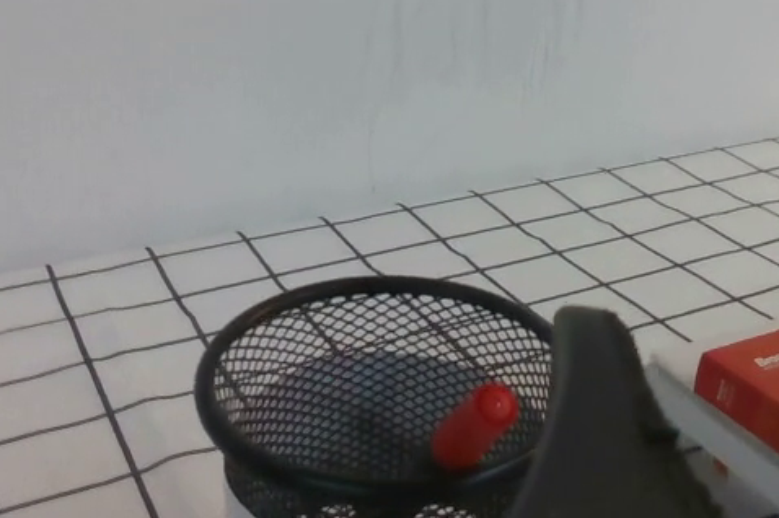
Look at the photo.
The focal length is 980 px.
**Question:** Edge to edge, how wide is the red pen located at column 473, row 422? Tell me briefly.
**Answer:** Probably around 0.011 meters.

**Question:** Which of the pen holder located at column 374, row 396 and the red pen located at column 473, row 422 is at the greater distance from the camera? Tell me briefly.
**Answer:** The pen holder is deeper.

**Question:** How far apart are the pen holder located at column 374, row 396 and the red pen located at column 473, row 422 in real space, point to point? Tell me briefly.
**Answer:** The distance is about 0.086 meters.

